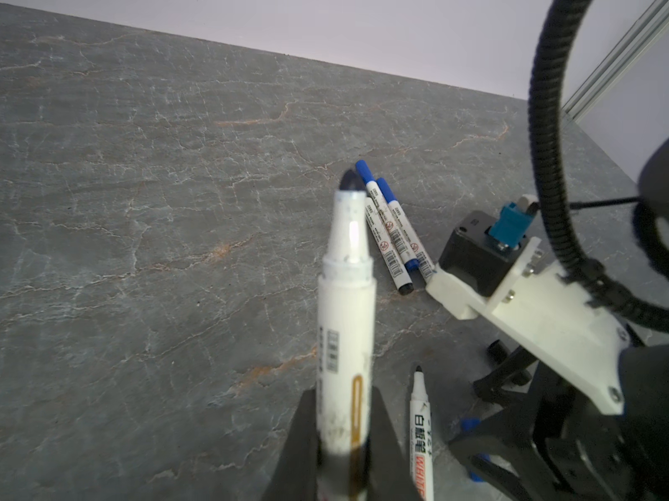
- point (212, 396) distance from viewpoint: 18.2 centimetres
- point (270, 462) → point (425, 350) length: 13.6 centimetres
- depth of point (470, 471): 19.3 centimetres
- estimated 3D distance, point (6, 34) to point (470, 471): 61.9 centimetres
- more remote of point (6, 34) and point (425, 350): Point (6, 34)
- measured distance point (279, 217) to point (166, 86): 23.1 centimetres
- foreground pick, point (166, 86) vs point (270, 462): Point (270, 462)
